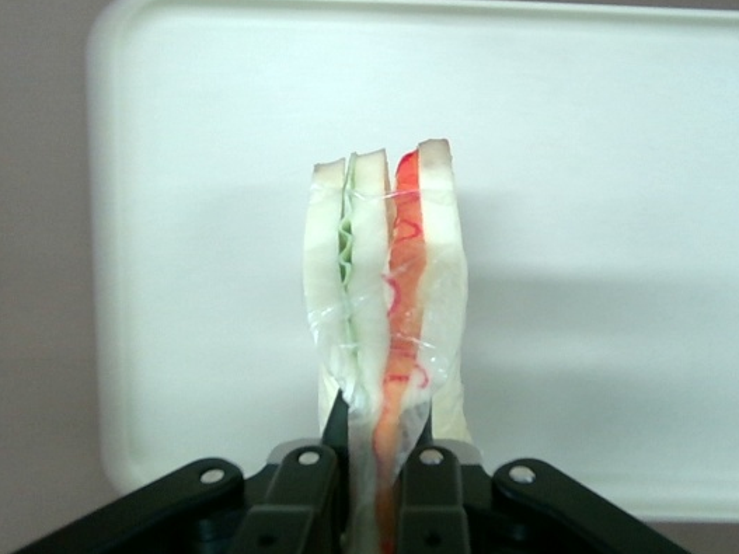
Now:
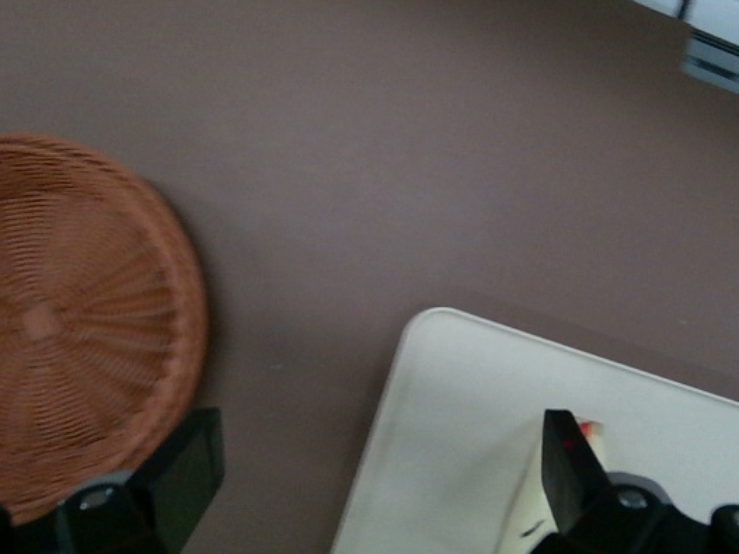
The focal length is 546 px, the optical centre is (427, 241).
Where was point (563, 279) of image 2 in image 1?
out of view
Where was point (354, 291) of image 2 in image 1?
[3, 13]
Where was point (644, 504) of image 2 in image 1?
on the gripper
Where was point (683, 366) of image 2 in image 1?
out of view
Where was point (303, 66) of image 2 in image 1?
out of view
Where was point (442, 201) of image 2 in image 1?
out of view
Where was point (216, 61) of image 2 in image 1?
out of view
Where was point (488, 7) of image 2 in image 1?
out of view
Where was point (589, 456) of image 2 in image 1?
on the gripper
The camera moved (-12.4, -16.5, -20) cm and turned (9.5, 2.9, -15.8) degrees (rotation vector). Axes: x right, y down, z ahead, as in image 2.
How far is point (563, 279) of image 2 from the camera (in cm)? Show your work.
In image 1: out of view, so can't triangulate
Depth ≈ 48.5 cm
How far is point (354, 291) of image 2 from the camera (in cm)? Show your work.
In image 1: (3, 13)
Lens distortion: small
Corrected for the turn = (3, 13) rotated by (-9.5, -2.9, 15.8) degrees = (54, 2)
Shift in x = 54 − 354 = -300 px
Pixels from centre = 54 − 427 = -373 px
Depth = (focal length × move right − pixels from centre × move ahead) / shift = (546 × (-12.4) − (-373) × (-20)) / (-300) = (-6770.4 − 7460) / (-300) = -14230.4 / (-300) = 47.4 cm
